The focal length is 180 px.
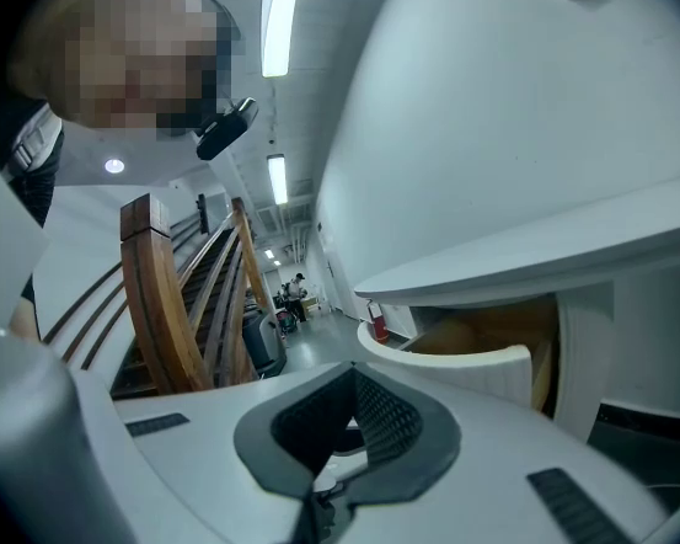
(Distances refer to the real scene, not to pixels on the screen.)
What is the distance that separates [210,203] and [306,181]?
511.3cm

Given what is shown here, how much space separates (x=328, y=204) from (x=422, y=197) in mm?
1900

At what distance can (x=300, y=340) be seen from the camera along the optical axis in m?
3.057

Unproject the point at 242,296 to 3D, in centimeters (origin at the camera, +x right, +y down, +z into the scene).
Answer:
(-112.0, 27.1, 203.4)

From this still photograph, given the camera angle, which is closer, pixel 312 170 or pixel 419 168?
pixel 419 168

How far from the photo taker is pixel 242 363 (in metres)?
1.381

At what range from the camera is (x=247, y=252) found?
2600 mm

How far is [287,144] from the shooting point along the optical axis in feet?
7.114

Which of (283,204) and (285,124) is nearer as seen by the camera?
(285,124)

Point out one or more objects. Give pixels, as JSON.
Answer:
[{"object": "drawer", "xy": [471, 367]}]

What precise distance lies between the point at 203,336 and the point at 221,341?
1.112 feet

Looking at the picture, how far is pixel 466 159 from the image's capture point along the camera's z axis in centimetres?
59.0

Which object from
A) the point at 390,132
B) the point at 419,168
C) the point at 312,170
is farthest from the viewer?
the point at 312,170

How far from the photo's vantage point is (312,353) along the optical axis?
7.662ft

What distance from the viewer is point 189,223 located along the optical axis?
12.268 ft

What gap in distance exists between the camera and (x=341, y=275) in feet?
10.327

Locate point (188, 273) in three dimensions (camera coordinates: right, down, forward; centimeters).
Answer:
(-78.9, 0.7, 84.1)

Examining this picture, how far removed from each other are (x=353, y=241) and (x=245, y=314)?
4.772ft
